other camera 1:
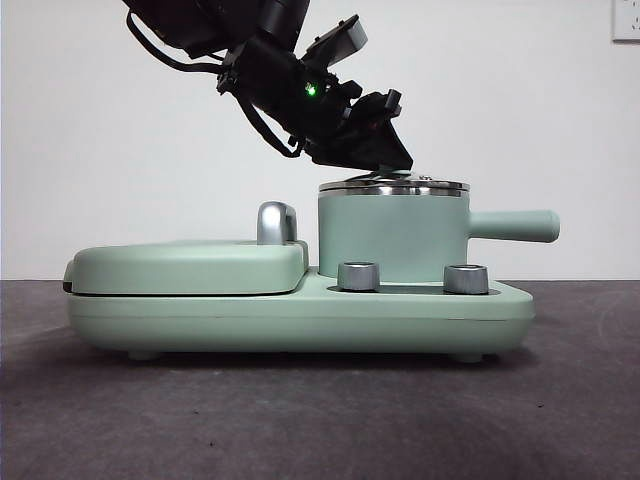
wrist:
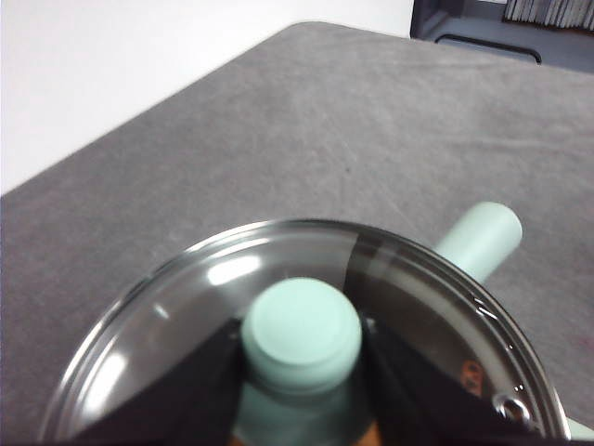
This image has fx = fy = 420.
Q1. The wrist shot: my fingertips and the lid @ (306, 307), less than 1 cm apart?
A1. no

